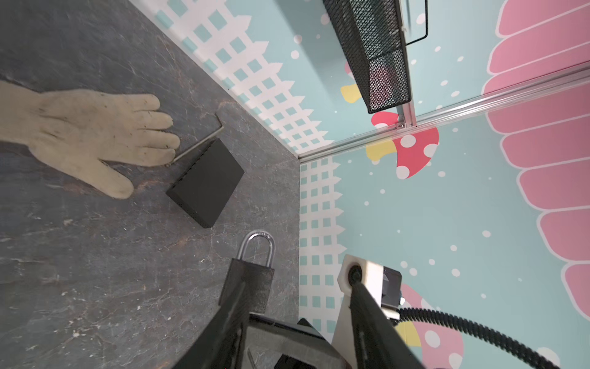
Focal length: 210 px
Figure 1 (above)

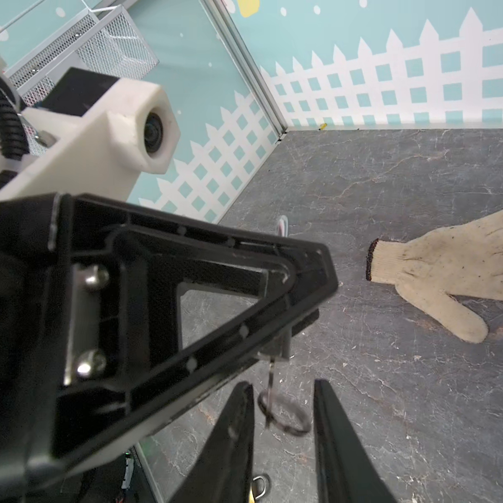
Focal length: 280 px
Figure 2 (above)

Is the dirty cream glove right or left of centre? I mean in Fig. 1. Left
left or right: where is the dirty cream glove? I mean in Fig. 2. Right
